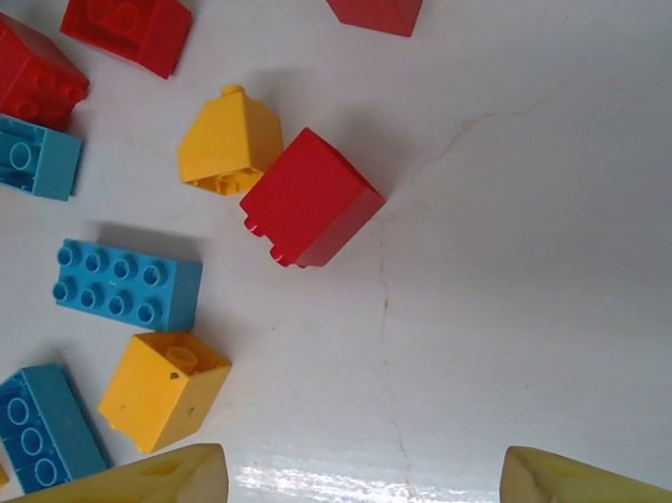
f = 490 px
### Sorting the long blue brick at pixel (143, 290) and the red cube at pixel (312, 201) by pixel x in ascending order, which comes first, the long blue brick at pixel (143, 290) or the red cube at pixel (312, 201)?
The long blue brick.

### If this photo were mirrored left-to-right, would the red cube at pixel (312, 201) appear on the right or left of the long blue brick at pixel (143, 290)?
Left.

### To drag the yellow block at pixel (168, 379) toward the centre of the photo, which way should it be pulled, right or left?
Right.

